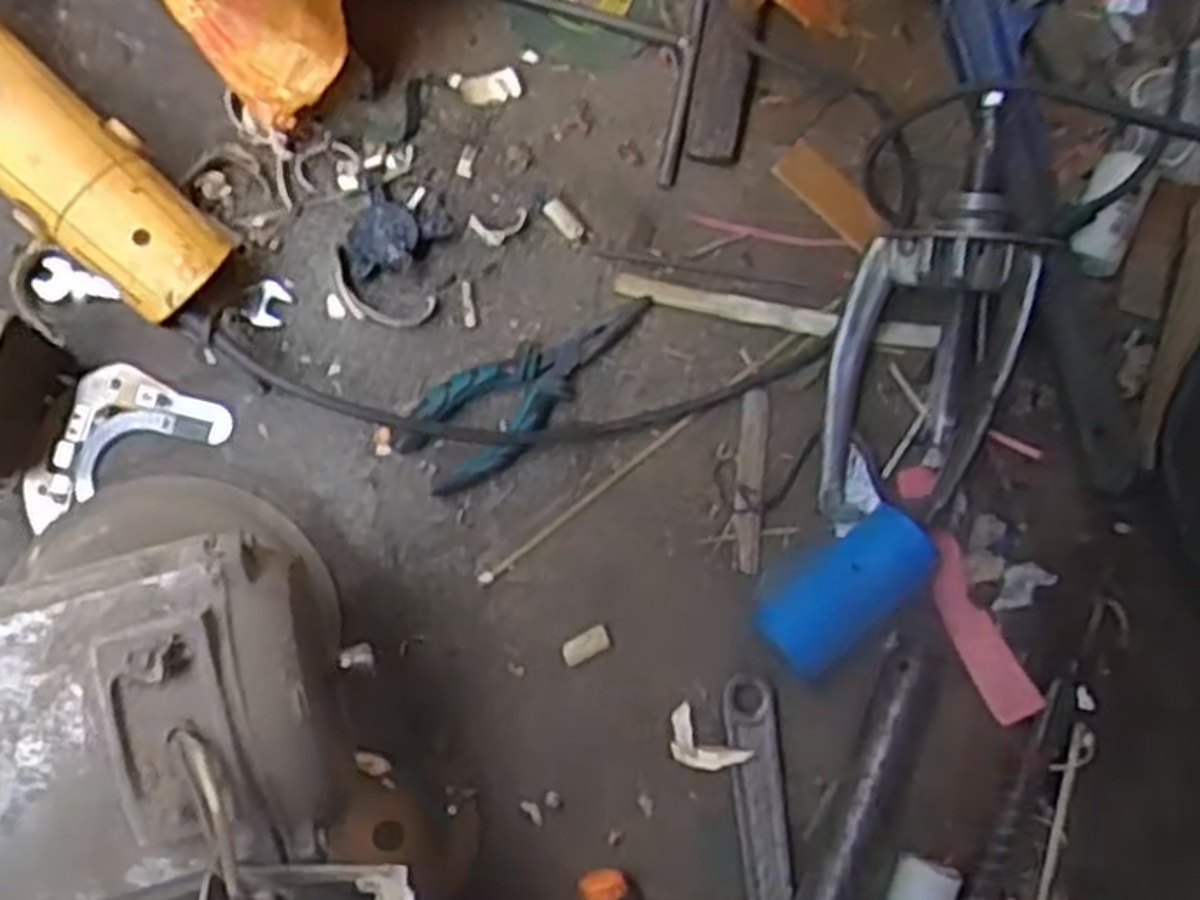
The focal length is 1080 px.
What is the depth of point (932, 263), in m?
0.565
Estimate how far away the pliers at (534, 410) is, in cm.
60.7
